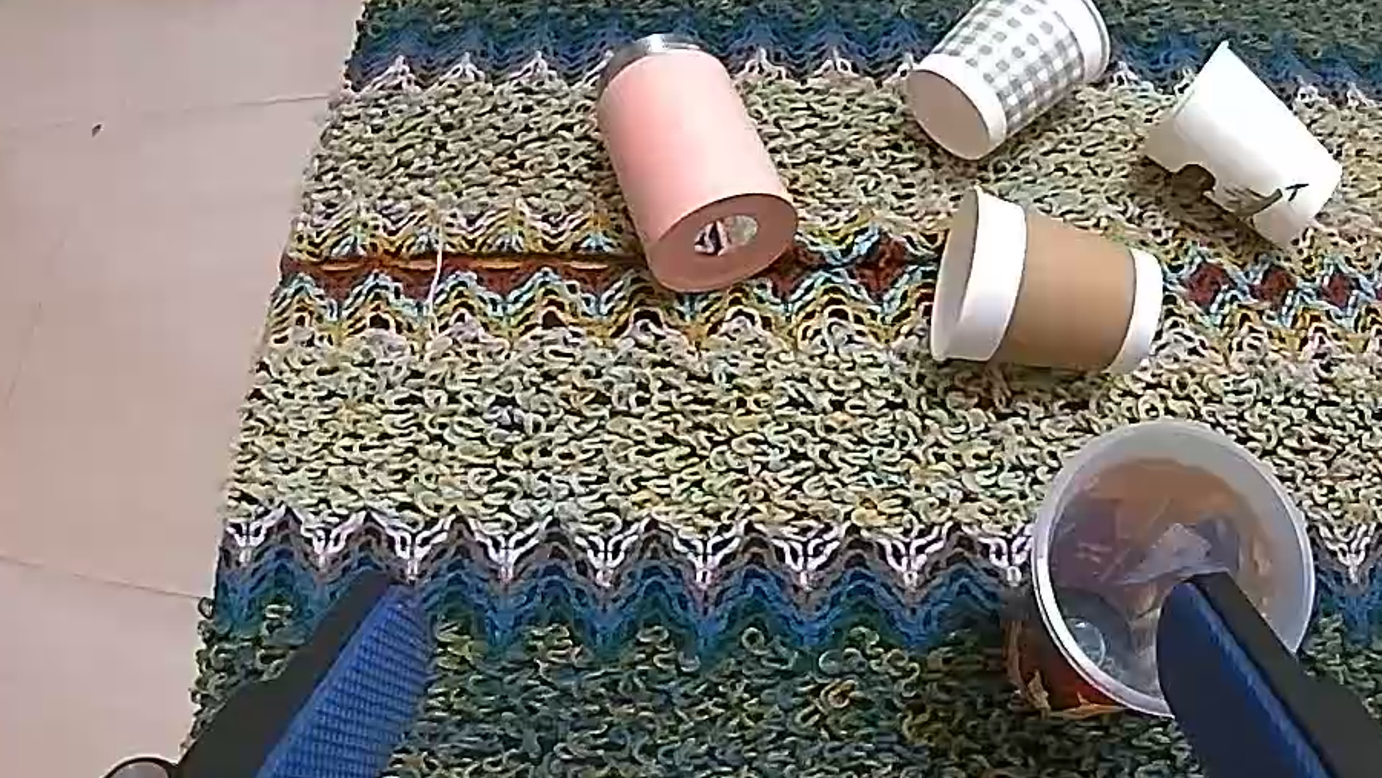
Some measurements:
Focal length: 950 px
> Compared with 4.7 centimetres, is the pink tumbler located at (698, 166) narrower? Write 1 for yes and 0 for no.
0
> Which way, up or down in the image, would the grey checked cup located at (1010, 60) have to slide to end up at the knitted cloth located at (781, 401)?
down
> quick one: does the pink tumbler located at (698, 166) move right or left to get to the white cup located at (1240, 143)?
right
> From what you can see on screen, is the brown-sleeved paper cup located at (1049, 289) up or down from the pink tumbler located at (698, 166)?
down
